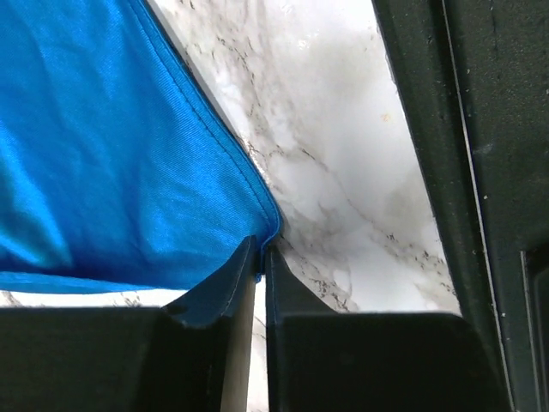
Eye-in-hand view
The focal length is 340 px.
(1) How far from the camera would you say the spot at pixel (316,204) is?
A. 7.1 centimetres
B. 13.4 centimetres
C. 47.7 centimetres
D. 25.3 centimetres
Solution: B. 13.4 centimetres
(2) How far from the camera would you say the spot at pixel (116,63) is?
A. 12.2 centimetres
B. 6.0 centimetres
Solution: A. 12.2 centimetres
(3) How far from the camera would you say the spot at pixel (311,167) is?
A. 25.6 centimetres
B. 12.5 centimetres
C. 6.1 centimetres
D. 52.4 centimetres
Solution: B. 12.5 centimetres
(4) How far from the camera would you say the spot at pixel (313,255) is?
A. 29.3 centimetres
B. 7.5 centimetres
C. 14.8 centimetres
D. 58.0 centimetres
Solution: C. 14.8 centimetres
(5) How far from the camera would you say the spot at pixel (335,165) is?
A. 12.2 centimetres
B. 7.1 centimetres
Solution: A. 12.2 centimetres
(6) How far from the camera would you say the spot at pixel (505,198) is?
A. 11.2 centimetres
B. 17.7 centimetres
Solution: A. 11.2 centimetres
